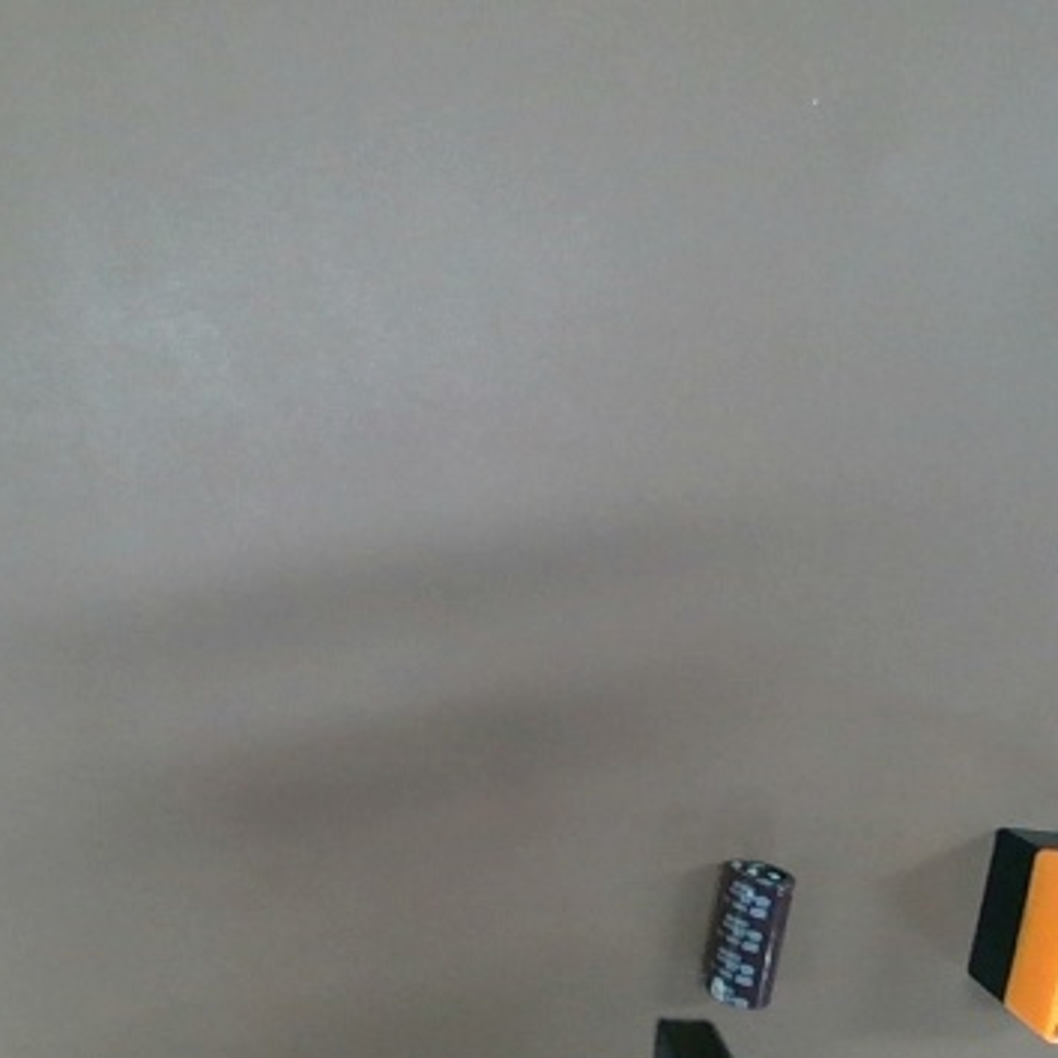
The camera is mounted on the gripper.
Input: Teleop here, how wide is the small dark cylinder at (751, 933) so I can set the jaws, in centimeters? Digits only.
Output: 3.4
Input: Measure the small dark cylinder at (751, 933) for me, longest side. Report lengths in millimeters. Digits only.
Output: 68
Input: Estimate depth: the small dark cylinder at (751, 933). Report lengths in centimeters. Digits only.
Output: 52.5
